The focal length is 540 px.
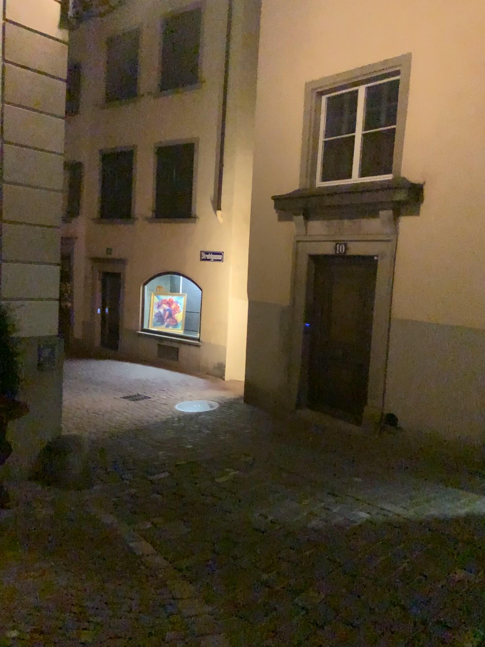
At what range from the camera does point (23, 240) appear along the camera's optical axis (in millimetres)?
4484

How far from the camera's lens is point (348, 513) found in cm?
430

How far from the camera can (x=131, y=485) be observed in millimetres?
4746

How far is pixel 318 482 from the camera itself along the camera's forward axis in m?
4.99

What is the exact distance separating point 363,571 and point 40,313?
3.25 meters

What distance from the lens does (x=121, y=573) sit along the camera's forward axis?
10.5 feet

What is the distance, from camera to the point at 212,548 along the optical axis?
11.9 feet

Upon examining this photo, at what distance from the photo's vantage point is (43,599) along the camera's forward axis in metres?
2.81

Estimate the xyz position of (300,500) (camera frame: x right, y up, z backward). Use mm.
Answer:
(499, -1555, -4547)

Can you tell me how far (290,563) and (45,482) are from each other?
232cm

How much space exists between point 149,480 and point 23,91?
3510mm

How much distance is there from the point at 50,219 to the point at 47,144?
638 millimetres

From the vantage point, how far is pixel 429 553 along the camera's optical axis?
3.64m

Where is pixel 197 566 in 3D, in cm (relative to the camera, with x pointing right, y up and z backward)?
(-28, -157, -338)

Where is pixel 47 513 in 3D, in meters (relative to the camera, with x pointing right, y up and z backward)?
(-1.43, -1.45, -3.96)

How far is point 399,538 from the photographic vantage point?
12.6ft
